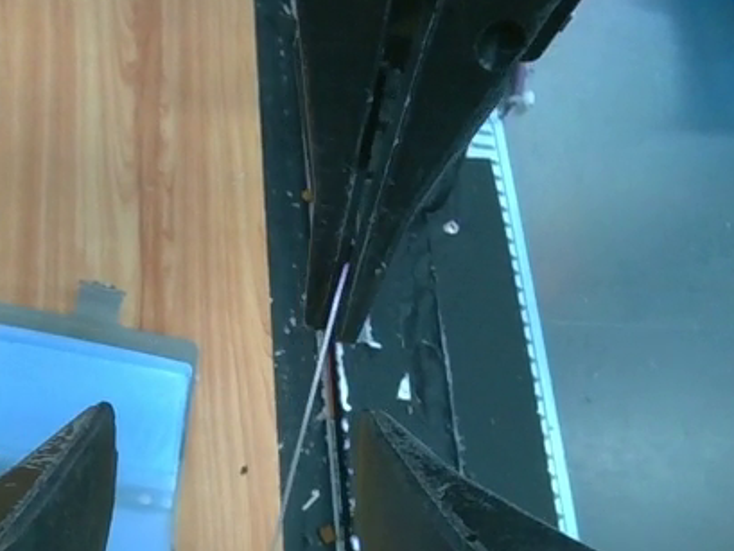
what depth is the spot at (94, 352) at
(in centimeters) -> 34.3 cm
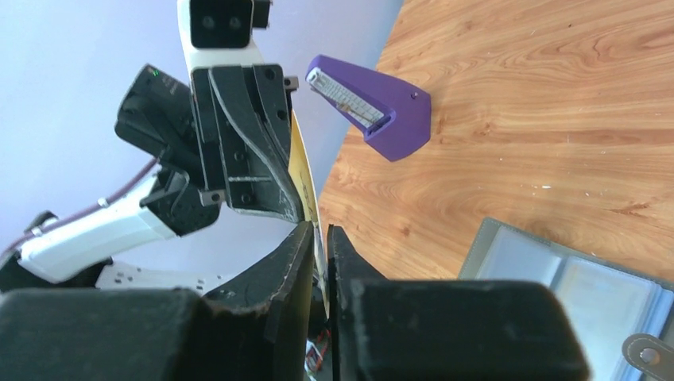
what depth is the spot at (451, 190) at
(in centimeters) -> 44.4 cm
